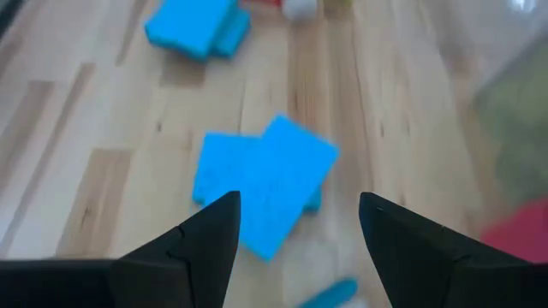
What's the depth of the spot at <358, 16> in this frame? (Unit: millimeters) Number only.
349
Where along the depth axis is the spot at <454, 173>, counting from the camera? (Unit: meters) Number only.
0.257
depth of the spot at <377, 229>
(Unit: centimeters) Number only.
9.0
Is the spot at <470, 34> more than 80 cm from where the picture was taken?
Nope.
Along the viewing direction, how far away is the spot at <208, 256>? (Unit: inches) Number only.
2.7
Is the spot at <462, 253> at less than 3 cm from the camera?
Nope.
